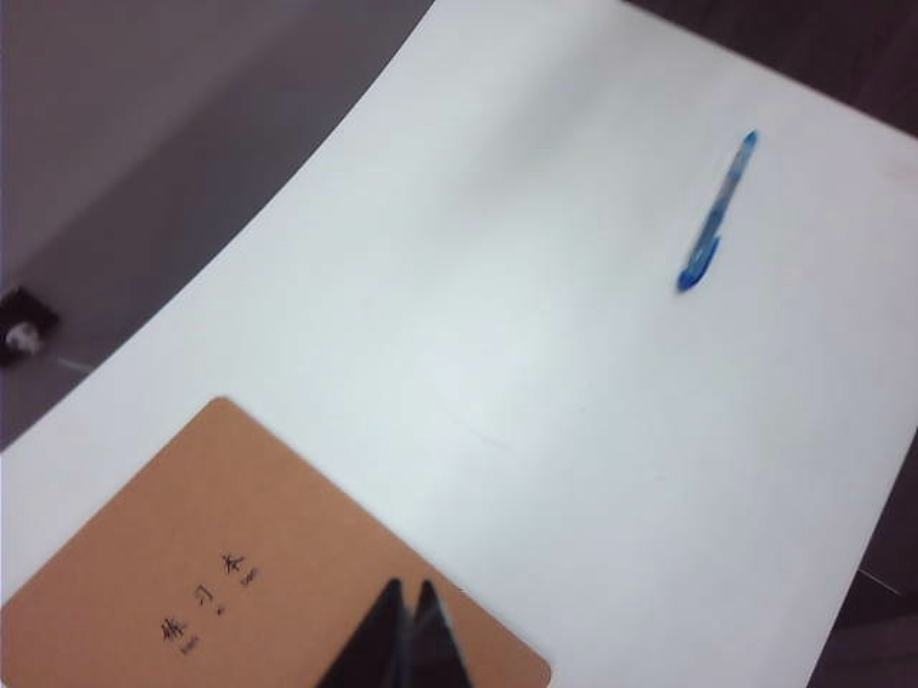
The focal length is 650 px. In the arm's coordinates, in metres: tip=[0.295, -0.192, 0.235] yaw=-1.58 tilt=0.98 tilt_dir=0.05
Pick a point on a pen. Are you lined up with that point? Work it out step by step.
Pen: at (716, 212)
Where the gripper would land, going straight down: (488, 660)
Offset right in the image ≈ 0.158 m
Offset up in the image ≈ 0.288 m
Image right, in the arm's axes = (cos(yaw), sin(yaw)) = (cos(-1.58), sin(-1.58)) = (-0.009, -1.000)
Image up, in the arm's axes = (-sin(yaw), cos(yaw)) = (1.000, -0.009)
Move = offset right * image right + offset up * image up = 0.158 * (-0.009, -1.000) + 0.288 * (1.000, -0.009) = (0.287, -0.161) m
Target = tip + move = (0.295, -0.192) + (0.287, -0.161) = (0.582, -0.353) m
Distance to move = sqrt(0.287^2 + (-0.161)^2) = 0.329 m
Lined up (within 0.02 m)? 0.329 >= 0.02, so no
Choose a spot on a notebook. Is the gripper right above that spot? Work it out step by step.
Notebook: at (215, 545)
Where the gripper would land, going straight down: (488, 660)
Offset right in the image ≈ -0.154 m
Offset up in the image ≈ 0.056 m
Image right, in the arm's axes = (cos(yaw), sin(yaw)) = (cos(-1.58), sin(-1.58)) = (-0.009, -1.000)
Image up, in the arm's axes = (-sin(yaw), cos(yaw)) = (1.000, -0.009)
Move = offset right * image right + offset up * image up = -0.154 * (-0.009, -1.000) + 0.056 * (1.000, -0.009) = (0.057, 0.153) m
Target = tip + move = (0.295, -0.192) + (0.057, 0.153) = (0.352, -0.039) m
Distance to move = sqrt(0.057^2 + 0.153^2) = 0.163 m
Lined up (within 0.02 m)? 0.163 >= 0.02, so no
